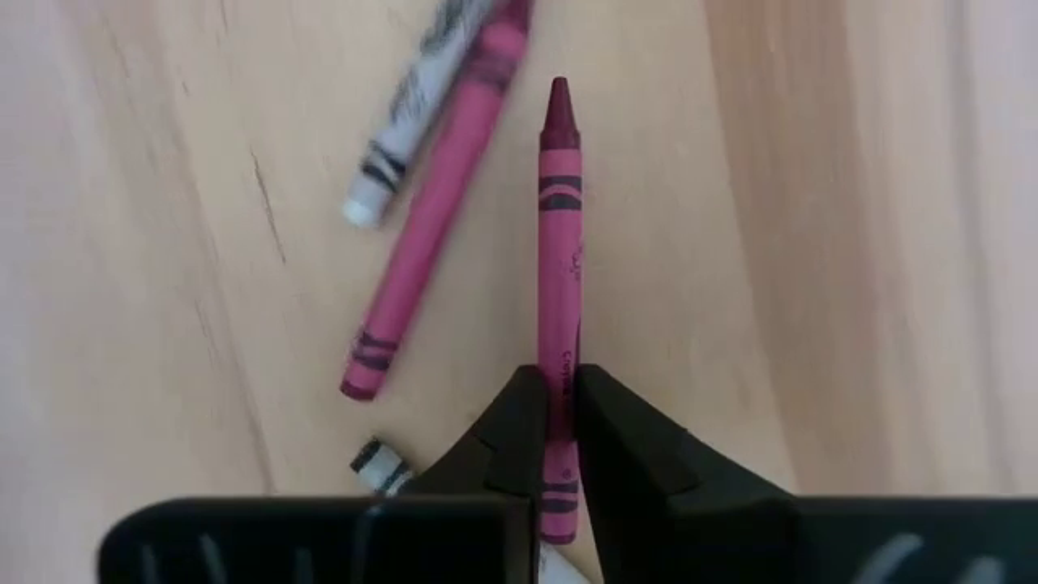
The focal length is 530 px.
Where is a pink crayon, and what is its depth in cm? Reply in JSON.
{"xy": [560, 201], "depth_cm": 9.8}
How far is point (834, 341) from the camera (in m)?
0.113
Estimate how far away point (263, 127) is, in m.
0.109
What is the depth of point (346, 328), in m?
0.114
